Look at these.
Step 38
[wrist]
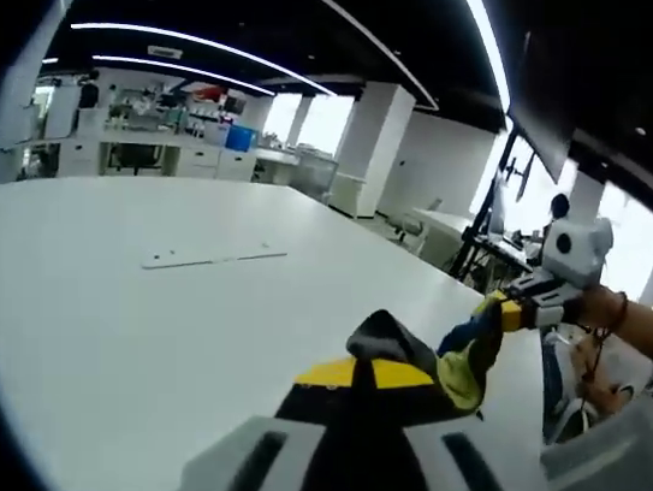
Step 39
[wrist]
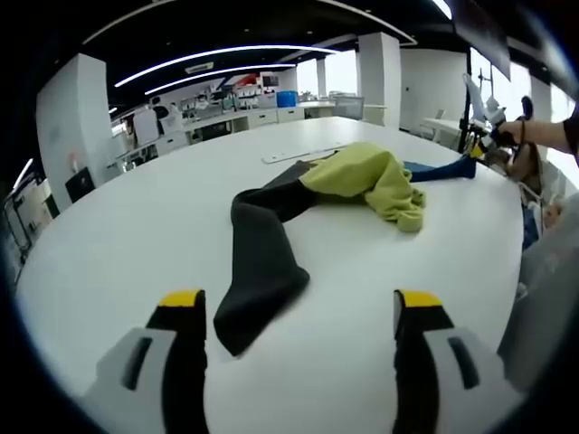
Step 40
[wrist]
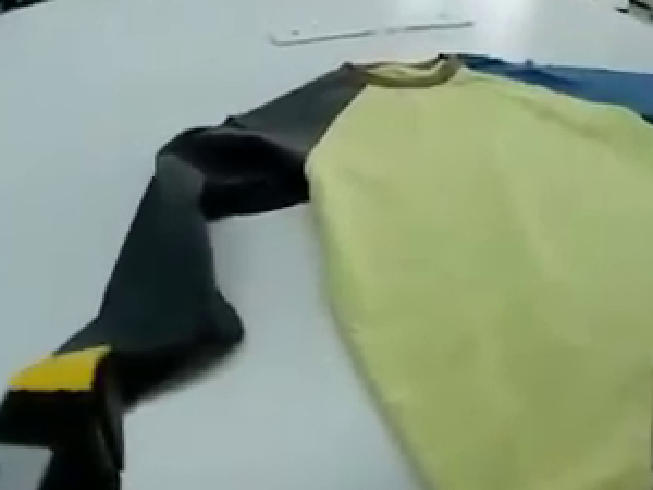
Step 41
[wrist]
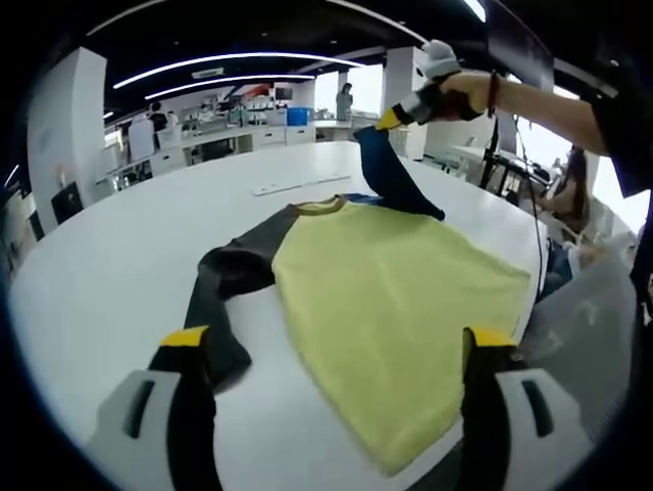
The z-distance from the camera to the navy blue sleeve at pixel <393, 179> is 0.391 metres.
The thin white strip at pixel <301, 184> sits 0.566 metres from the camera.
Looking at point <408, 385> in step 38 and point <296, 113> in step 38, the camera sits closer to point <408, 385> in step 38.
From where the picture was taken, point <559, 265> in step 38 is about 0.197 metres away.
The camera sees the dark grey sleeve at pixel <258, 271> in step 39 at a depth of 0.191 metres.
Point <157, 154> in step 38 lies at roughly 2.464 metres from the camera.
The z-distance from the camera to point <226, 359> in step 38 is 0.241 metres.
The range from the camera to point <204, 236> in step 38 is 0.484 metres.
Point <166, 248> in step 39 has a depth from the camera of 0.243 metres.
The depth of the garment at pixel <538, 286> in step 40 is 0.242 metres.
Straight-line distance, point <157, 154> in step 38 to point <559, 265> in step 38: 3.476 metres.
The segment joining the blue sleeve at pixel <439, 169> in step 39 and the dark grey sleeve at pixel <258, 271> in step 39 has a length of 0.471 metres.
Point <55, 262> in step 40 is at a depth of 0.264 metres.
